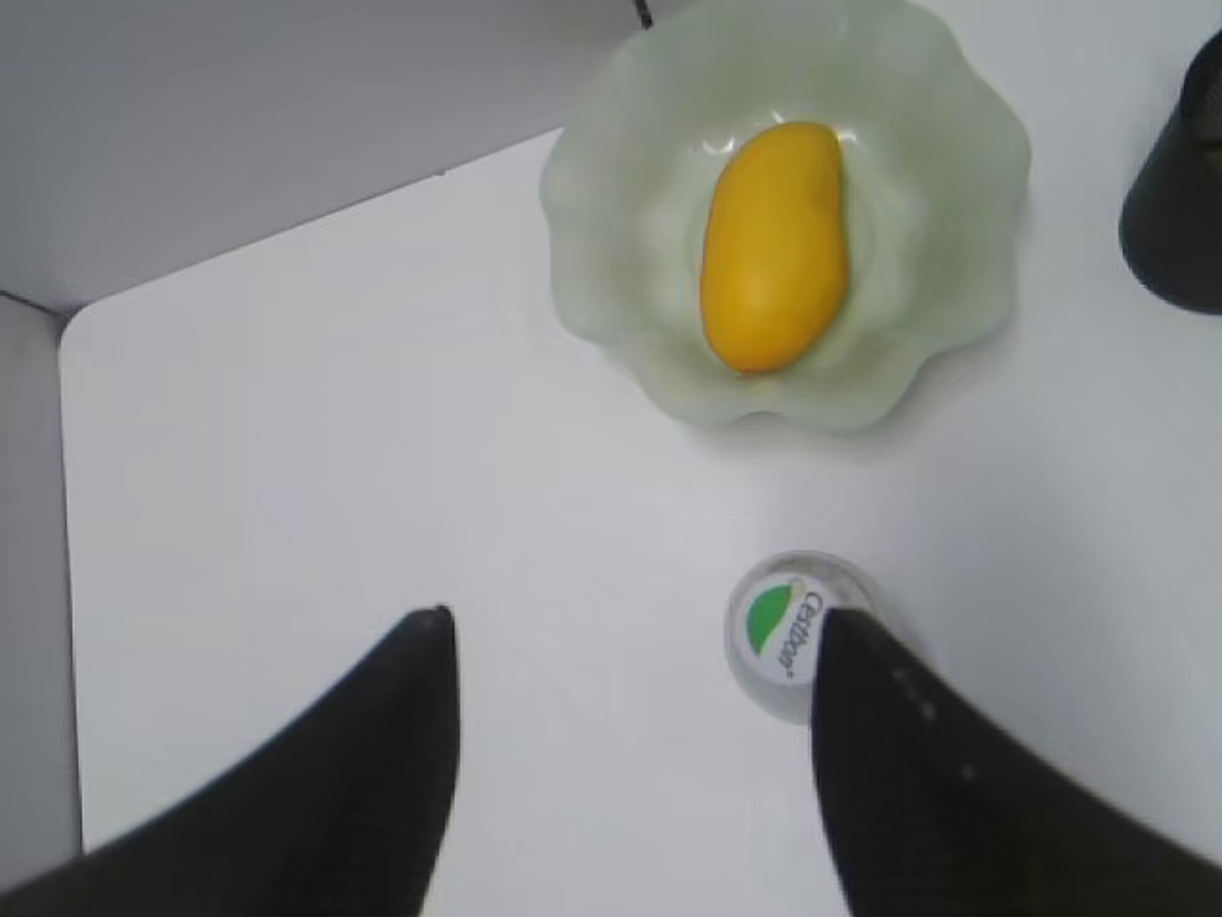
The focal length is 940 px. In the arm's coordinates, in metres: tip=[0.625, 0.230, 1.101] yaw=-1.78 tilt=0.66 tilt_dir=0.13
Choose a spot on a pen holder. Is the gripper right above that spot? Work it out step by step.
Pen holder: pixel (1184, 191)
Spot straight below the gripper: (752, 669)
Offset right in the image: about 0.154 m
Offset up in the image: about 0.174 m
Image right, in the arm's axes = (cos(yaw), sin(yaw)) = (cos(-1.78), sin(-1.78)) = (-0.208, -0.978)
Image up, in the arm's axes = (-sin(yaw), cos(yaw)) = (0.978, -0.208)
Move = offset right * image right + offset up * image up = 0.154 * (-0.208, -0.978) + 0.174 * (0.978, -0.208) = (0.138, -0.187) m
Goal = tip + move = (0.625, 0.230) + (0.138, -0.187) = (0.763, 0.043) m
Distance to move = sqrt(0.138^2 + (-0.187)^2) = 0.232 m
Lined up (within 0.02 m)? 0.232 >= 0.02, so no
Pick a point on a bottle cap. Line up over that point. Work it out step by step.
Bottle cap: pixel (787, 633)
Spot straight below the gripper: (752, 669)
Offset right in the image: about 0.010 m
Offset up in the image: about 0.009 m
Image right, in the arm's axes = (cos(yaw), sin(yaw)) = (cos(-1.78), sin(-1.78)) = (-0.208, -0.978)
Image up, in the arm's axes = (-sin(yaw), cos(yaw)) = (0.978, -0.208)
Move = offset right * image right + offset up * image up = 0.010 * (-0.208, -0.978) + 0.009 * (0.978, -0.208) = (0.007, -0.012) m
Goal = tip + move = (0.625, 0.230) + (0.007, -0.012) = (0.632, 0.218) m
Distance to move = sqrt(0.007^2 + (-0.012)^2) = 0.014 m
Lined up to begin with (within 0.02 m)? 0.014 < 0.02, so yes
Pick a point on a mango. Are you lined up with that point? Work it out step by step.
Mango: pixel (774, 237)
Spot straight below the gripper: (752, 669)
Offset right in the image: about 0.002 m
Offset up in the image: about 0.183 m
Image right, in the arm's axes = (cos(yaw), sin(yaw)) = (cos(-1.78), sin(-1.78)) = (-0.208, -0.978)
Image up, in the arm's axes = (-sin(yaw), cos(yaw)) = (0.978, -0.208)
Move = offset right * image right + offset up * image up = 0.002 * (-0.208, -0.978) + 0.183 * (0.978, -0.208) = (0.179, -0.040) m
Goal = tip + move = (0.625, 0.230) + (0.179, -0.040) = (0.804, 0.190) m
Distance to move = sqrt(0.179^2 + (-0.040)^2) = 0.183 m
Lined up (within 0.02 m)? 0.183 >= 0.02, so no
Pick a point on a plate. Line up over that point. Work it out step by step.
Plate: pixel (611, 213)
Spot straight below the gripper: (752, 669)
Offset right in the image: about -0.077 m
Offset up in the image: about 0.216 m
Image right, in the arm's axes = (cos(yaw), sin(yaw)) = (cos(-1.78), sin(-1.78)) = (-0.208, -0.978)
Image up, in the arm's axes = (-sin(yaw), cos(yaw)) = (0.978, -0.208)
Move = offset right * image right + offset up * image up = -0.077 * (-0.208, -0.978) + 0.216 * (0.978, -0.208) = (0.227, 0.030) m
Goal = tip + move = (0.625, 0.230) + (0.227, 0.030) = (0.852, 0.260) m
Distance to move = sqrt(0.227^2 + 0.030^2) = 0.229 m
Lined up to begin with (within 0.02 m)? 0.229 >= 0.02, so no
